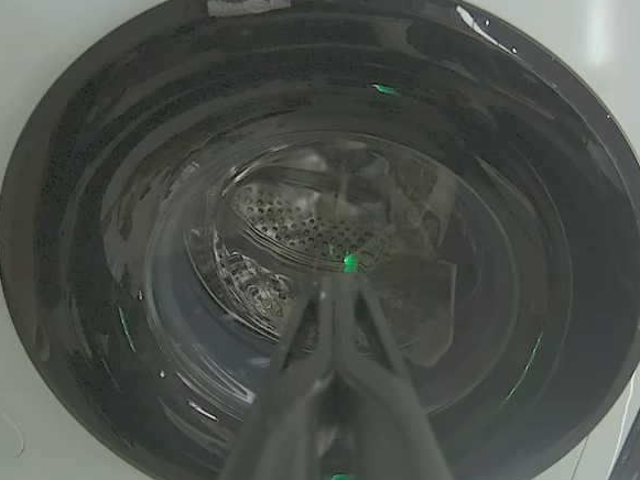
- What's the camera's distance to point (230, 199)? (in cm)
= 44.8
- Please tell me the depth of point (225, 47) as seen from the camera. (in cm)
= 32.5
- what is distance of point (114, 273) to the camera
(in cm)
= 44.3
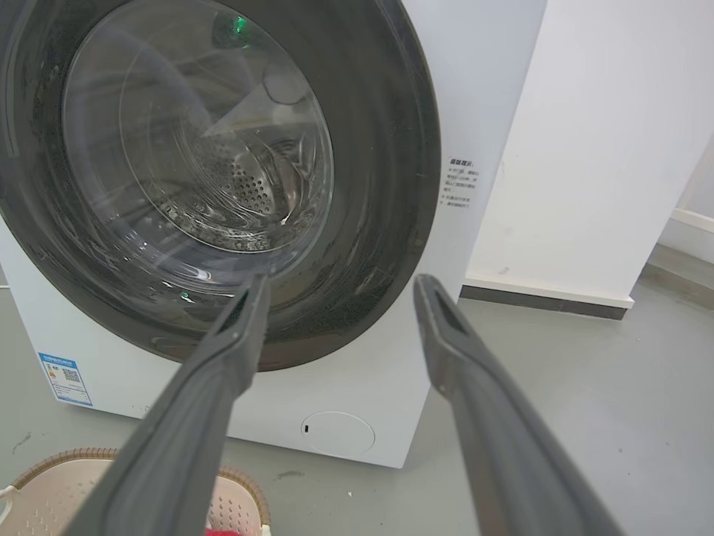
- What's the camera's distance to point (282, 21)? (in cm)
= 29.0
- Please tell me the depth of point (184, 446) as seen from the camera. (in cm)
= 6.7
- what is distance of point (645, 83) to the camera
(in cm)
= 80.1
